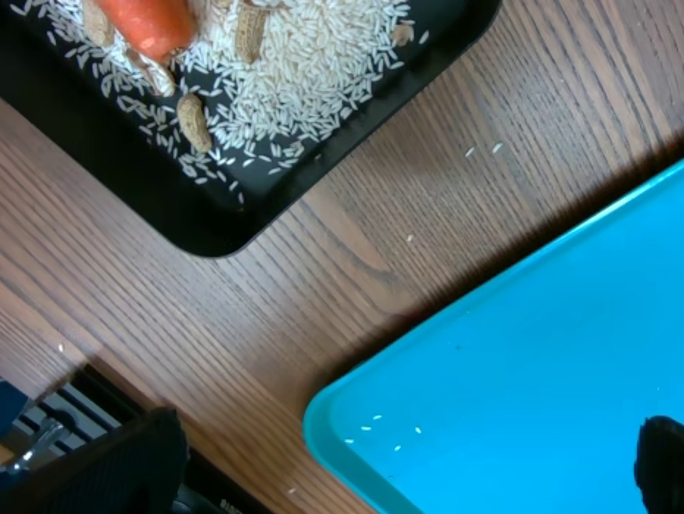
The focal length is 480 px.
Distance from the claw tips to the carrot is estimated at 7.4 in.
Distance from the claw tips to the teal tray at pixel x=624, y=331 is estimated at 9.0 in.
